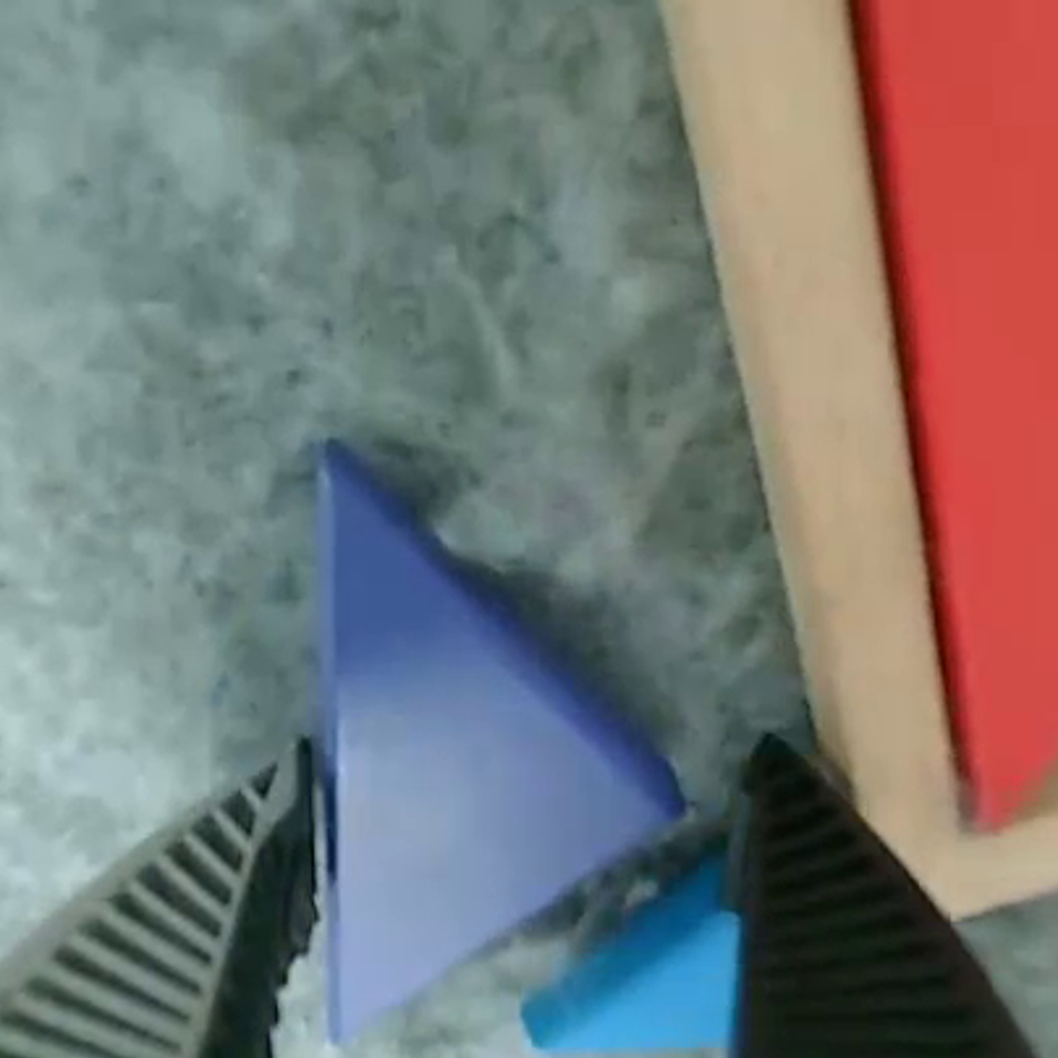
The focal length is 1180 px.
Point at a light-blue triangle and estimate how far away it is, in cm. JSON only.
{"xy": [645, 983], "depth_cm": 12.2}
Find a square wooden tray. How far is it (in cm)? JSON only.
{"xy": [789, 394], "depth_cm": 9.3}
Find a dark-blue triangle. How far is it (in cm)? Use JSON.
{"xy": [449, 760], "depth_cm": 10.6}
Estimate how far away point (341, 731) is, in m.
0.105
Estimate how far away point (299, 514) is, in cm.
10.5
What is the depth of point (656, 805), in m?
0.108
